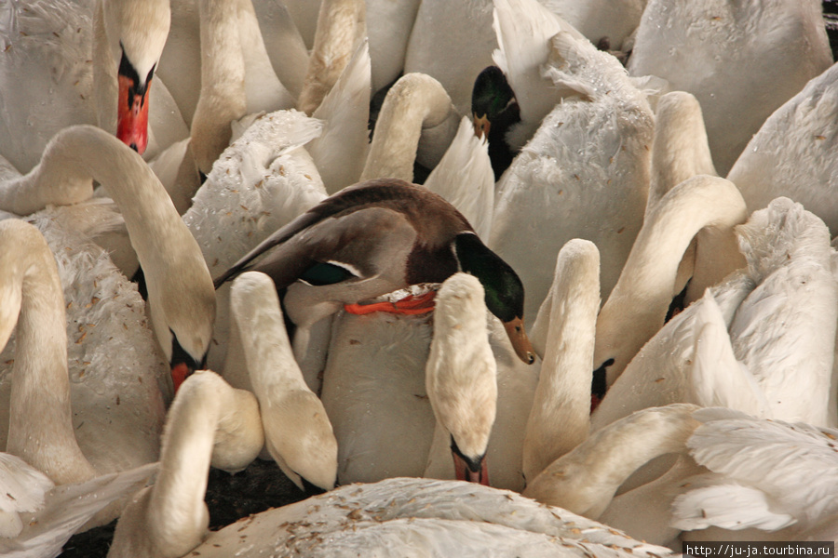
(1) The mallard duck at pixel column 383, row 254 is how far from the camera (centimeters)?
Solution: 161.5cm
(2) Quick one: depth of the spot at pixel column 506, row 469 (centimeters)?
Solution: 165.2cm
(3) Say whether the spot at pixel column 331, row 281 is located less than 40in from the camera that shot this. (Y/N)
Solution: N
